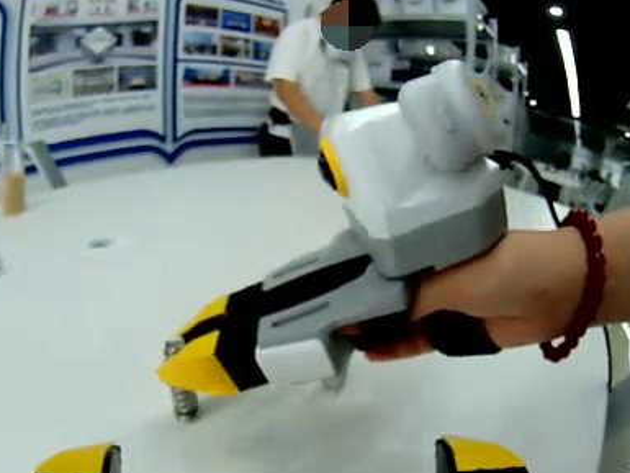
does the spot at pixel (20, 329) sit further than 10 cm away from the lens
Yes.
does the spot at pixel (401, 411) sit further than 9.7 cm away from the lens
Yes.
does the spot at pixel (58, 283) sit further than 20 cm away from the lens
Yes.
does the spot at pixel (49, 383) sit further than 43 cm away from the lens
No.
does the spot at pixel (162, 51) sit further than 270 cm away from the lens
No.
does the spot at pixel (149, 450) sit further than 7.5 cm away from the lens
Yes.
